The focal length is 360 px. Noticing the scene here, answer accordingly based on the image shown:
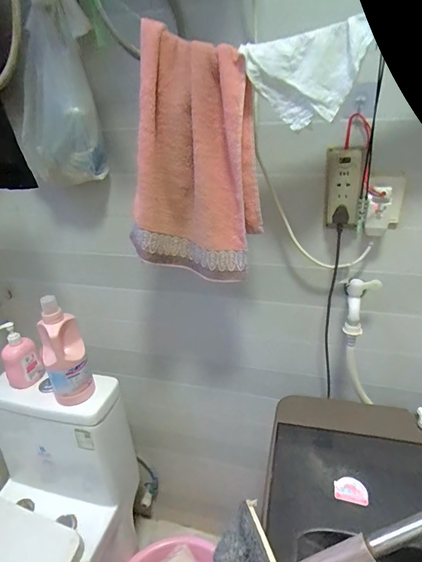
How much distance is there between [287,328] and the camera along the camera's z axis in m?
0.895

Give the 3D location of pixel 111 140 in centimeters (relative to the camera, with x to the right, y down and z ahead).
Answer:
(-20.5, -29.1, 74.0)

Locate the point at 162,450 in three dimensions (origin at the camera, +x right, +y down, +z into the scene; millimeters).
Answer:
(-167, 588, 1240)

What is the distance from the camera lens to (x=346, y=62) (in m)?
0.522

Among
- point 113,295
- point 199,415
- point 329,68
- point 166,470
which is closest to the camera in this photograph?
point 329,68

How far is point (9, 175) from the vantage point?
689 millimetres

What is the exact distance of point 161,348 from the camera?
1.018 m

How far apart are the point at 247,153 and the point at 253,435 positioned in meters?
0.830

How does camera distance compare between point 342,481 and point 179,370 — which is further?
point 179,370

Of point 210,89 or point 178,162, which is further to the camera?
point 178,162

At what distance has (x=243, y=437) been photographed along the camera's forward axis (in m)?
1.090

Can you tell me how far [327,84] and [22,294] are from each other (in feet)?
3.155

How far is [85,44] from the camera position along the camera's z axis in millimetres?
622

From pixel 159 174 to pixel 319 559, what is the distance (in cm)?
58.8

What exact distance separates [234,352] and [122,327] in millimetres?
329

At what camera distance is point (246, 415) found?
105.3cm

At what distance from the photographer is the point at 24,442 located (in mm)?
1125

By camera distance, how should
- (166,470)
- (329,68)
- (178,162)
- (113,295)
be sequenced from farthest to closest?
(166,470)
(113,295)
(178,162)
(329,68)

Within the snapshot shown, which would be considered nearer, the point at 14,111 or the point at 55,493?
the point at 14,111

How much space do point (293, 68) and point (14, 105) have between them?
481 mm

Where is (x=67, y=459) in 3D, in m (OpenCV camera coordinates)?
(-0.436, 0.544, 1.091)

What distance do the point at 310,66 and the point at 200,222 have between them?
294 mm

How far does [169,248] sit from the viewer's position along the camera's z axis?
68.9 cm
